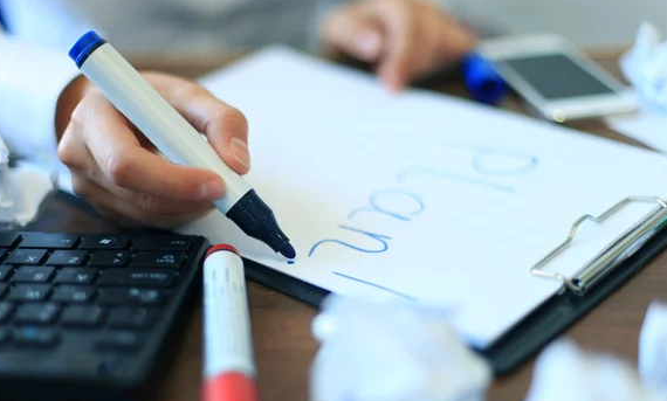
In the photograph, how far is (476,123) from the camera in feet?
1.58

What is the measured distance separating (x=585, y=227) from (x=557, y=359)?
0.13m

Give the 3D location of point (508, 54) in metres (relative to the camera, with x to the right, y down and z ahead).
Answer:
(0.15, -0.12, 0.59)

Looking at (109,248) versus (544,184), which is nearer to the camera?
(109,248)

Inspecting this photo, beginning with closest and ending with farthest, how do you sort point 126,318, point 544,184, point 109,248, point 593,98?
point 126,318, point 109,248, point 544,184, point 593,98

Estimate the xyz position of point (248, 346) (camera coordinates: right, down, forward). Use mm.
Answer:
(-32, 56, 267)

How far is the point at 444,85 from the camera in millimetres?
572

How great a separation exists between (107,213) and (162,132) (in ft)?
0.25

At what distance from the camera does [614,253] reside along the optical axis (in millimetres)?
326

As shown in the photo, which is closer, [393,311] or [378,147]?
[393,311]

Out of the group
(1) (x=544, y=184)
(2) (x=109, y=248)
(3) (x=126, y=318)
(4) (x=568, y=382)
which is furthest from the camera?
(1) (x=544, y=184)

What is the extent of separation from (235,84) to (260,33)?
27cm

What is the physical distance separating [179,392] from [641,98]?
1.29 feet

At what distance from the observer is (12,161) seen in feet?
1.40

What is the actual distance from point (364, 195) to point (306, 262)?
73mm

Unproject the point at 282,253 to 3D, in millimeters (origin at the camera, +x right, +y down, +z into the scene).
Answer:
(-25, 26, 340)

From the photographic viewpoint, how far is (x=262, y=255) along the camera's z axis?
0.35 meters

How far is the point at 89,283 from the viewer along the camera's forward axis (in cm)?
31

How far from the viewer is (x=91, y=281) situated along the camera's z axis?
308mm

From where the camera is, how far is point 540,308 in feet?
0.99

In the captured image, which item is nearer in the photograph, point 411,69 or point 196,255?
point 196,255

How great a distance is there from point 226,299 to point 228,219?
84 millimetres

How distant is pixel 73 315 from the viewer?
28cm
